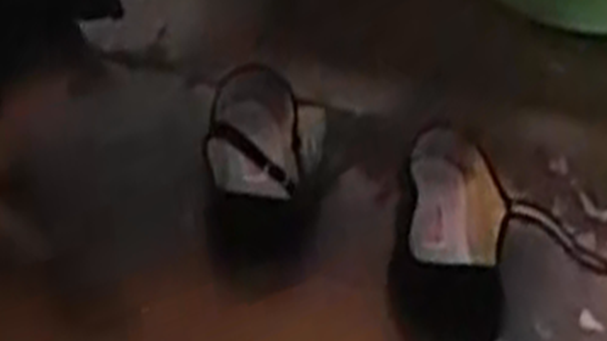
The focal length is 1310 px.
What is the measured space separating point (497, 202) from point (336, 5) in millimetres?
547

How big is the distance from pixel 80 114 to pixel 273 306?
0.24m

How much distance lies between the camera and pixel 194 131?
122.6 cm

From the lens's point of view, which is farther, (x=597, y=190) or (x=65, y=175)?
(x=597, y=190)

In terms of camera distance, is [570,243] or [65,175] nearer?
[65,175]

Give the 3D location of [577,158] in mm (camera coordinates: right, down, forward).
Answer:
(260, -12, 1279)

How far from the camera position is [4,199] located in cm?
99.2

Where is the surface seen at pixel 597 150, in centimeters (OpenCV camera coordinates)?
(28.1, -2.0, 128.9)

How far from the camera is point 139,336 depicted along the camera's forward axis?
1031 mm

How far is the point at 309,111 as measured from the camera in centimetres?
127.3

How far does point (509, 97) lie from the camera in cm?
131.6

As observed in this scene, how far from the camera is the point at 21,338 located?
982mm

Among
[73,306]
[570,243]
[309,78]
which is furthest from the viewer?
[309,78]

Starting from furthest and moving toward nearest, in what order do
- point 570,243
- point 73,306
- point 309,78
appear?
1. point 309,78
2. point 570,243
3. point 73,306

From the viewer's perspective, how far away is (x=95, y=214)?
1.08 meters

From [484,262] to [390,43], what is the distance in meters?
0.58

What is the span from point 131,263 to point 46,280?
0.264 feet

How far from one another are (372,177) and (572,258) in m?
0.20

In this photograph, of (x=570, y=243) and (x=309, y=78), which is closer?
(x=570, y=243)

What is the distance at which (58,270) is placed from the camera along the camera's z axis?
3.295 feet

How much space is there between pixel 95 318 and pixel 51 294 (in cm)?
4.3

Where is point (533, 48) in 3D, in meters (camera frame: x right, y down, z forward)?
(0.234, -0.125, 1.360)

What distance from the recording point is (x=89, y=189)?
1.08 metres
